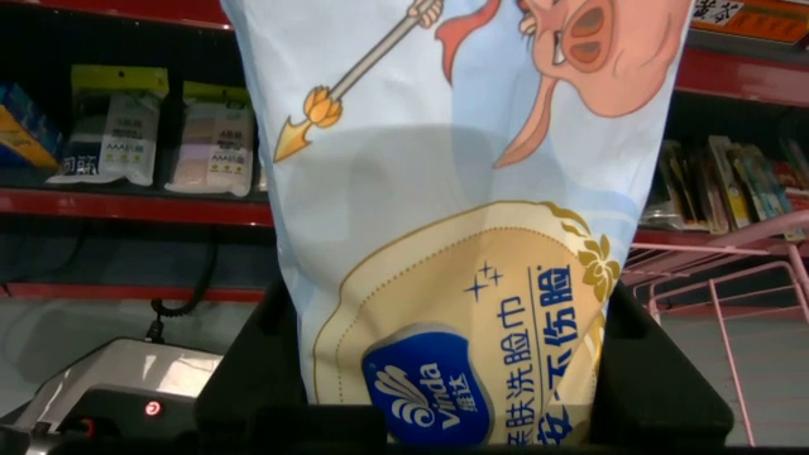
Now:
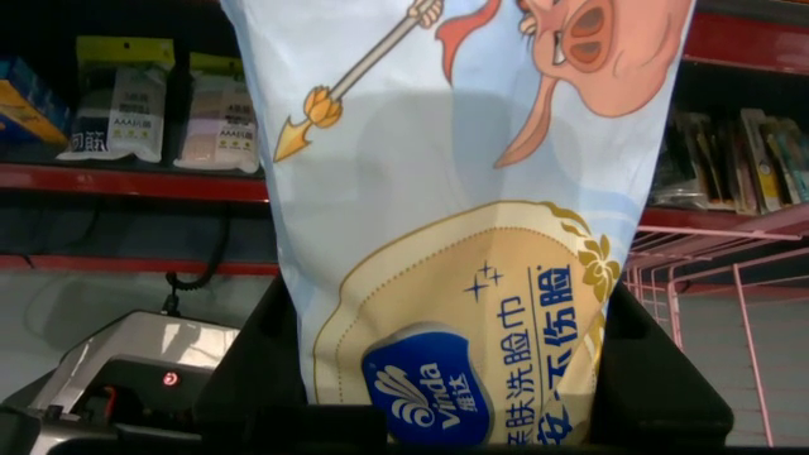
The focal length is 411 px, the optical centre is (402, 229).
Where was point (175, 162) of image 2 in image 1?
[166, 186]
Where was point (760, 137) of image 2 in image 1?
[727, 161]
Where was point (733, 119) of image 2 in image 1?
[702, 146]
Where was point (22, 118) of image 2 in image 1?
[14, 142]
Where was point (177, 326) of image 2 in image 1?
[161, 353]
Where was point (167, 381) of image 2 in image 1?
[149, 410]
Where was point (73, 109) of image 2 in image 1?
[66, 134]
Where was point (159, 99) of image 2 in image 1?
[153, 125]
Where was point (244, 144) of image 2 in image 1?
[236, 168]
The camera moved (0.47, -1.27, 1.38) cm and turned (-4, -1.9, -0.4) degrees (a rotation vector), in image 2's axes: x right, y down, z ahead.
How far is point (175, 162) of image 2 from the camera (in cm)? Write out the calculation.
In image 1: (166, 186)
Lens distortion: small
With the camera's turn undone = (166, 186) rotated by (4, 1.9, 0.4) degrees = (182, 156)
Shift in x = 182 - 175 = 7 px, too small to triangulate
Depth by eye ~ 65.9 cm
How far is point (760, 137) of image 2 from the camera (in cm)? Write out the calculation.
In image 1: (727, 161)
Lens distortion: small
With the camera's turn undone = (727, 161) rotated by (4, 1.9, 0.4) degrees = (755, 131)
Shift in y = 131 - 137 = -6 px, too small to triangulate
Depth by eye ~ 84.5 cm
